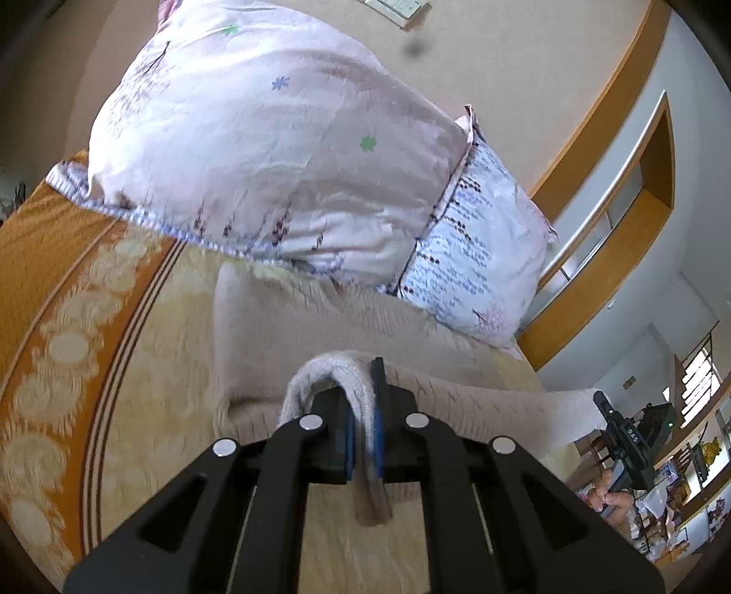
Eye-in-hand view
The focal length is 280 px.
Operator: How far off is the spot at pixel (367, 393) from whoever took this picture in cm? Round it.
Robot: 9 cm
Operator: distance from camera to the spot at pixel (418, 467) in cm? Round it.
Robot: 7 cm
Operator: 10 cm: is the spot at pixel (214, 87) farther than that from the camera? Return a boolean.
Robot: True
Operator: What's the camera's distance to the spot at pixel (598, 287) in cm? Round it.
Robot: 138 cm
